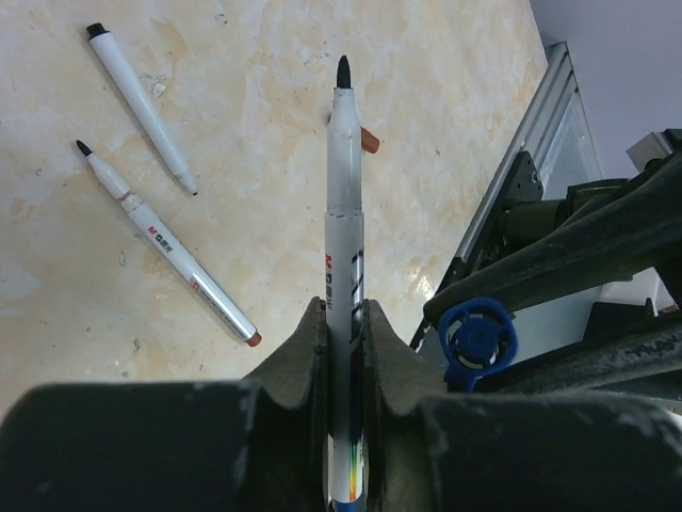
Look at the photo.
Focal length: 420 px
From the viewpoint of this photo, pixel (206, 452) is 32mm away.
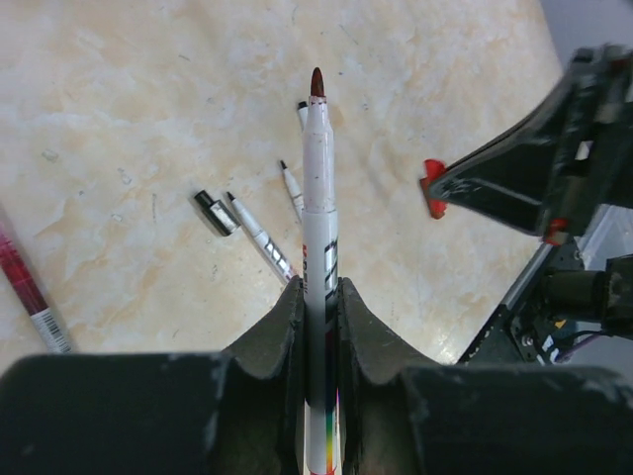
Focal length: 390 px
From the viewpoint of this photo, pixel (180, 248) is 251mm away.
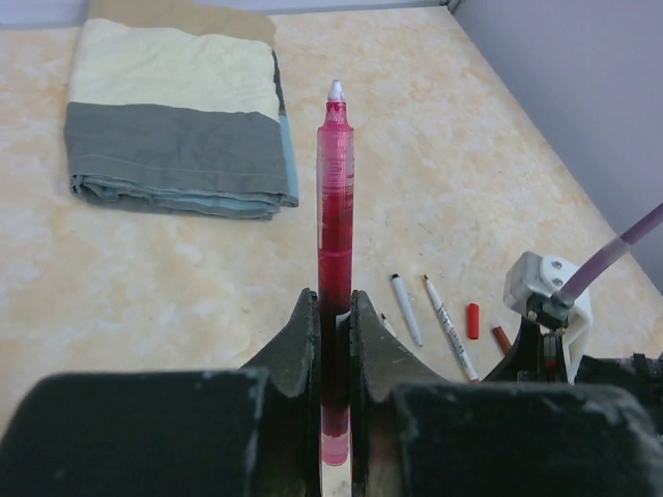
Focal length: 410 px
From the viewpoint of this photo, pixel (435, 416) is 33mm away.
